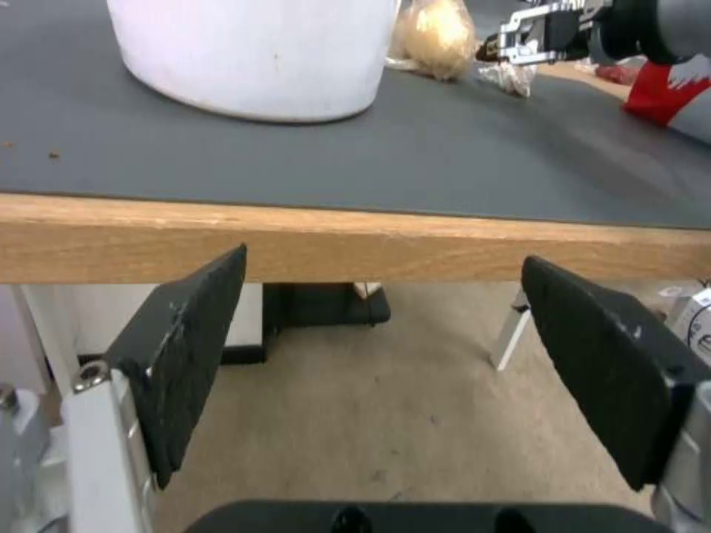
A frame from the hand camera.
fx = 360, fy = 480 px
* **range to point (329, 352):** 1.166 m
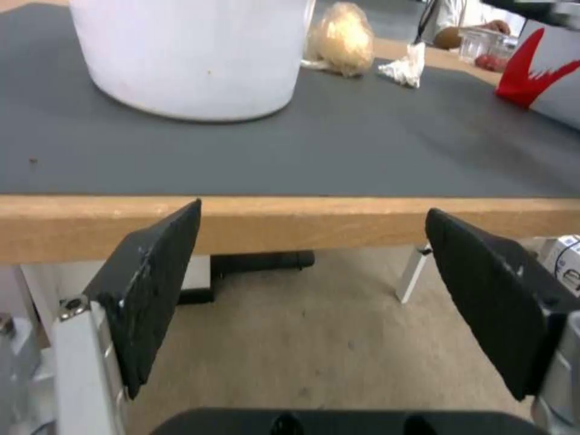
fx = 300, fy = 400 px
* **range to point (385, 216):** 0.191 m
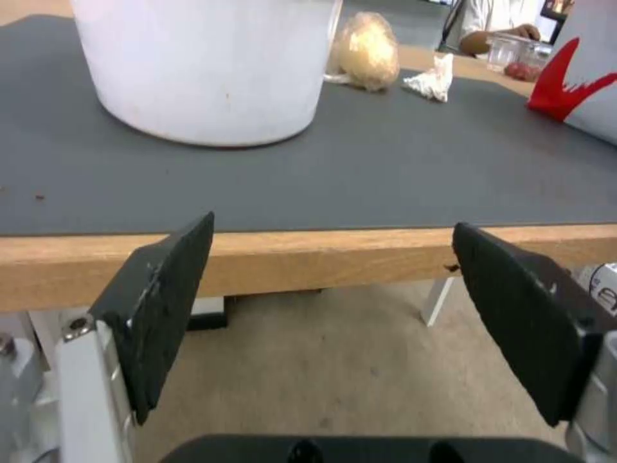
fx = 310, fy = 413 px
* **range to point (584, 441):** 0.072 m
